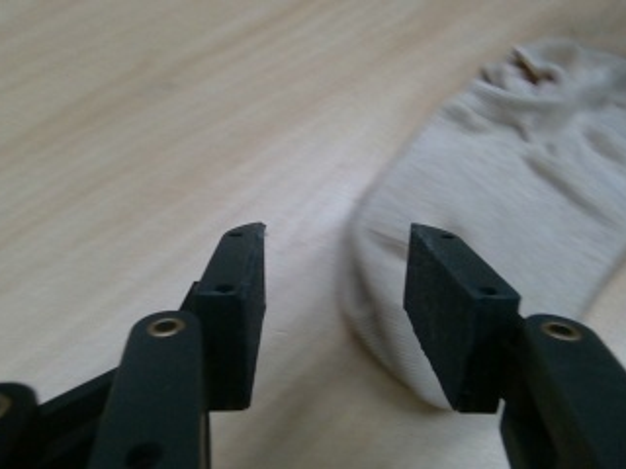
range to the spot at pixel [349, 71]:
21 centimeters
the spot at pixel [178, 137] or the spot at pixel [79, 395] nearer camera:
The spot at pixel [79, 395]
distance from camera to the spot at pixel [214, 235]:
16 centimeters
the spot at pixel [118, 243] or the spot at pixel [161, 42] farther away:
The spot at pixel [161, 42]
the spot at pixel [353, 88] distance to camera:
20 centimeters
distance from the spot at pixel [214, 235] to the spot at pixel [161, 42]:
13 centimeters
